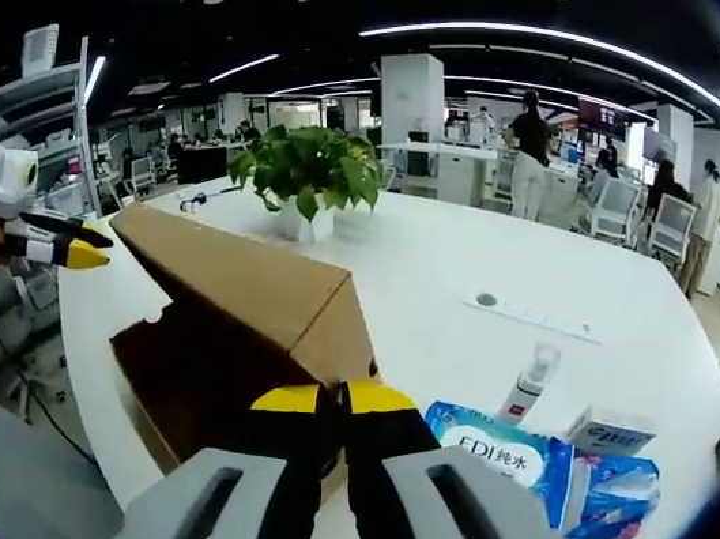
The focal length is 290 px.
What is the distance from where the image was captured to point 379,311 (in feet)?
1.549

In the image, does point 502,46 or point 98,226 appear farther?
point 502,46

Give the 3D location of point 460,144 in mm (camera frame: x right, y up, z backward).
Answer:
(1864, 2210, -4618)

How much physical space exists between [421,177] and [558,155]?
110.80 inches

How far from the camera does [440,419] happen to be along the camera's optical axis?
0.829 feet

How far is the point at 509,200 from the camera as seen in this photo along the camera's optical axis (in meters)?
2.569

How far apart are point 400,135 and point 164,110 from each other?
5.220 meters

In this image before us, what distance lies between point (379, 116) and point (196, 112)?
162.74 inches

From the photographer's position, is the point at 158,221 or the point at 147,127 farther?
the point at 147,127

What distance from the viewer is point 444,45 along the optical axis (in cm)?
382.0

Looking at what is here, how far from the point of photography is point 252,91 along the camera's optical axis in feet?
17.604

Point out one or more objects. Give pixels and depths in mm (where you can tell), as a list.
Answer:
- small bottle (528,381): 219 mm
- little carton (606,436)
- potted plant (313,178): 600 mm
- brown cardboard shoe box (189,381): 300 mm

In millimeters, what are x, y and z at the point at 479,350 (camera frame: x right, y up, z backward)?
(176, -119, -382)

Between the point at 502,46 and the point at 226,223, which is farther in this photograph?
the point at 502,46

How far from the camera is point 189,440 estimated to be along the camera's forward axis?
0.758 ft

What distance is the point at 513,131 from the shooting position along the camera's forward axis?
2.159 metres

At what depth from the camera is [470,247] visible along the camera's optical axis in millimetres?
685

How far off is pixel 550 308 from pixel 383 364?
34.6 cm
